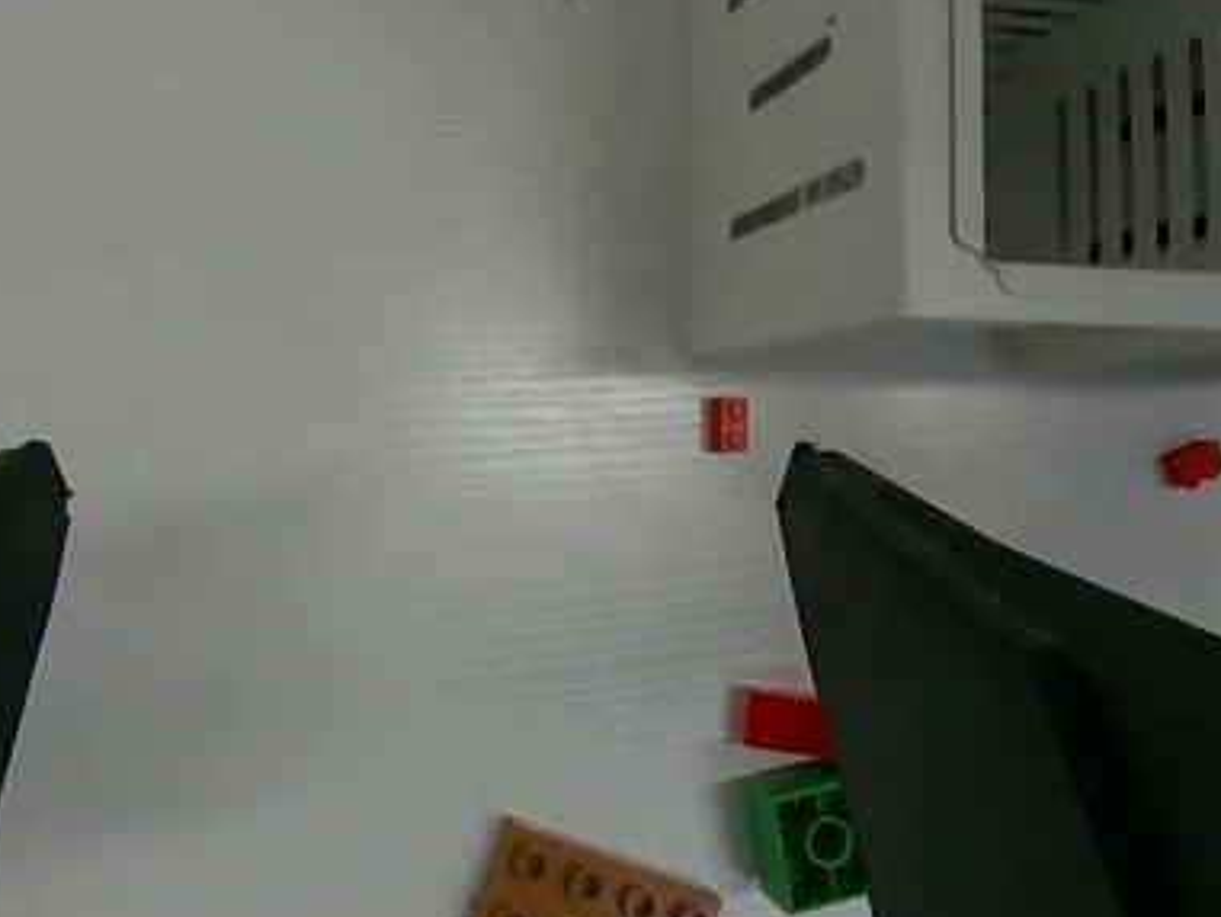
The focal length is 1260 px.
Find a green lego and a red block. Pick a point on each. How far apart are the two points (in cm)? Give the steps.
Green lego: at (805, 851), depth ≈ 33.9 cm
Red block: at (786, 723), depth ≈ 35.1 cm
Difference across the image ≈ 3.1 cm
Depth difference = 35.1 - 33.9 = 1.2 cm
Total distance = sqrt(difference across the image^2 + depth difference^2) = sqrt(3.1^2 + 1.2^2) = 3.3 cm
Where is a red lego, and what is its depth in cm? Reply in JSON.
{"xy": [1200, 463], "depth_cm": 38.5}
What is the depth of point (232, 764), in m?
0.33
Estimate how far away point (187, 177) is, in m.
0.35
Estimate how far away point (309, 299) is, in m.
0.35
